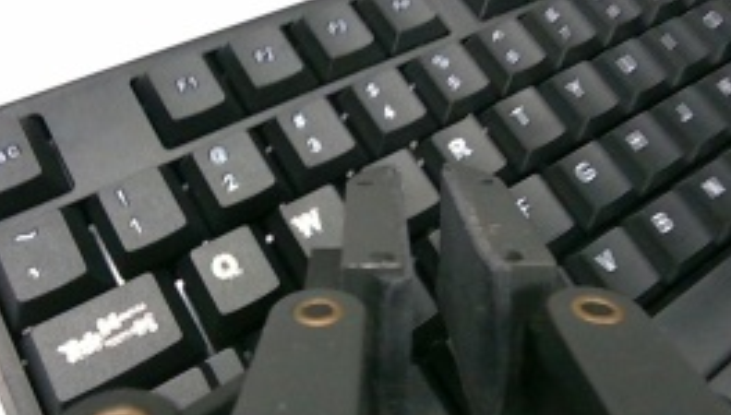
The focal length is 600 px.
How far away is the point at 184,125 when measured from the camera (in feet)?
0.41

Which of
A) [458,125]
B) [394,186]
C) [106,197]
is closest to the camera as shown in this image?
[394,186]

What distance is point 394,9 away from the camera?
0.475 ft

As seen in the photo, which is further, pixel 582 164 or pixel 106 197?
pixel 582 164

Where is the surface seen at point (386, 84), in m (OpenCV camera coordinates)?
(0.005, -0.028, 0.136)

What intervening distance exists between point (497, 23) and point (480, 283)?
98 mm

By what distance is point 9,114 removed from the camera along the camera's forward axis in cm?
12.0

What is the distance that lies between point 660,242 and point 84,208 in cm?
12.2

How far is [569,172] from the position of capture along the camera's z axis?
13.6 cm

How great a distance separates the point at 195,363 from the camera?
0.11 meters

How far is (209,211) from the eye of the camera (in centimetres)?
11.9

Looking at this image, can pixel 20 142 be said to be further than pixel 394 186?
Yes

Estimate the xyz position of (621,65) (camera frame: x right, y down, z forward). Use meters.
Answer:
(0.066, -0.037, 0.153)

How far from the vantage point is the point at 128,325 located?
0.347 ft

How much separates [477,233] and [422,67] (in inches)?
2.67

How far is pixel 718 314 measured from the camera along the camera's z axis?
0.13 metres

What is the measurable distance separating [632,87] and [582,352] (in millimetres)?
108

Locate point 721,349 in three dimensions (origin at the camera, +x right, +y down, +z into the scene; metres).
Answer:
(0.075, 0.030, 0.128)

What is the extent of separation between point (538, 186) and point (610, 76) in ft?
0.14

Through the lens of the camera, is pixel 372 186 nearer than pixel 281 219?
Yes

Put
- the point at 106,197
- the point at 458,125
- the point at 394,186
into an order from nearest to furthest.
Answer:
the point at 394,186
the point at 106,197
the point at 458,125

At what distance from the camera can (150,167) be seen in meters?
0.12
